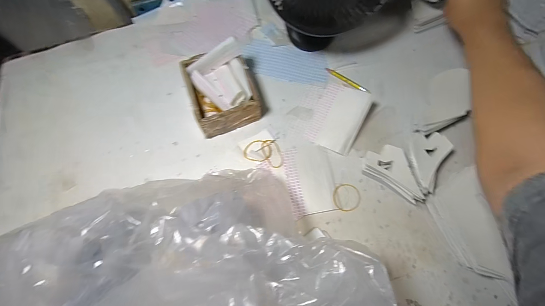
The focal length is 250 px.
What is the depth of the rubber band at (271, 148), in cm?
40.8
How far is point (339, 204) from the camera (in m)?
0.381
